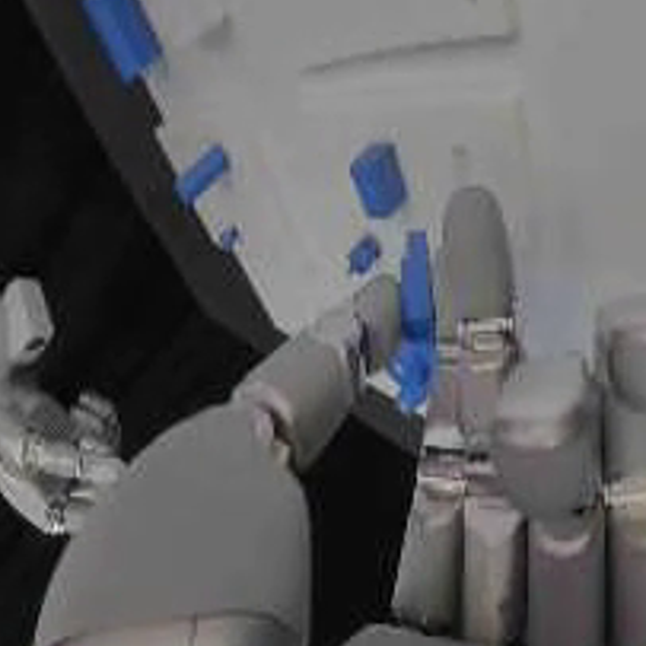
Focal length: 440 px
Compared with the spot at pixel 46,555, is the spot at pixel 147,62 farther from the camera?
nope

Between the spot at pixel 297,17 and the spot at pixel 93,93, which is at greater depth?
spot at pixel 93,93

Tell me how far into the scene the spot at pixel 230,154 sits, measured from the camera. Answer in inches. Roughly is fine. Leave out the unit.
11

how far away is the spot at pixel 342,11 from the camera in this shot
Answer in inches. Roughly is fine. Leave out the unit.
6

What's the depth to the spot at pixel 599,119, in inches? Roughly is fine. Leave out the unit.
4

